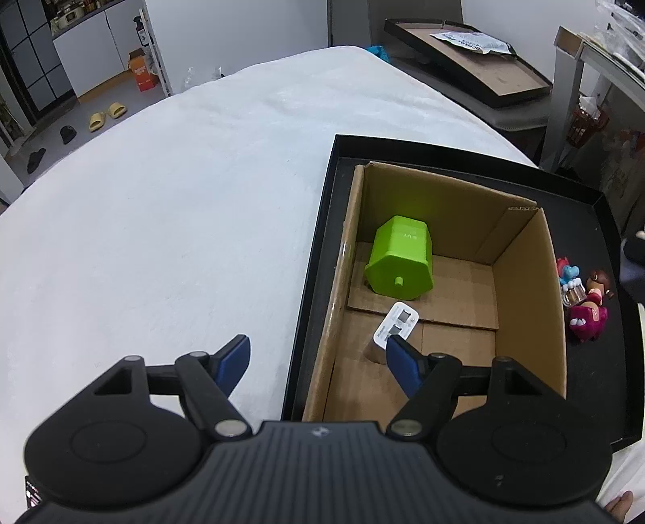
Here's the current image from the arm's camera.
1. how far apart the cardboard box located at x=524, y=290 and the spot at pixel x=195, y=398
(in cm) No need to be exact.
About 23 cm.
2. Which is nearer to the camera, would you say: the green container located at x=401, y=258 or the white tablecloth located at x=161, y=210?
The green container.
3. camera to the cardboard box located at x=524, y=290 distance pls
(in cm) No need to be exact.
About 20 cm.
4. Give the depth of the spot at pixel x=74, y=344 relative to the camera. (in cm) No need to be exact.
About 24 cm.
5. What's the extra depth of the spot at pixel x=508, y=100 beyond the spot at pixel x=367, y=472? (in cm) No need to be exact.
About 41 cm.
6. The spot at pixel x=195, y=398: less than 5 cm from camera? Return a boolean.
False
7. Distance of the spot at pixel x=112, y=239 from the lens? (in cm) No need to be exact.
About 31 cm.
